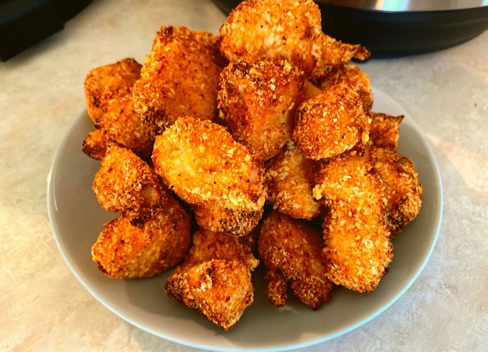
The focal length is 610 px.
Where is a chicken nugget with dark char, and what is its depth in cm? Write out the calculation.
Position in the image: (208, 165)
Edge pixels: (157, 136), (263, 199)
Apparent size = sqrt((263 - 157)^2 + (199 - 136)^2) = 123 px
True size: about 5.3 cm
Depth = focal length * true size / apparent size = 610 * 5.3 / 123 = 26.3 cm
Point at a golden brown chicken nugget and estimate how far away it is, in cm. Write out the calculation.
Position in the image: (353, 220)
Edge pixels: (347, 152), (360, 291)
Apparent size = sqrt((360 - 347)^2 + (291 - 152)^2) = 140 px
True size: about 6.3 cm
Depth = focal length * true size / apparent size = 610 * 6.3 / 140 = 27.4 cm
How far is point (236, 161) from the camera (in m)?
0.26
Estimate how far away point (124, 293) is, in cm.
27.1
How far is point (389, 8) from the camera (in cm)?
36.1
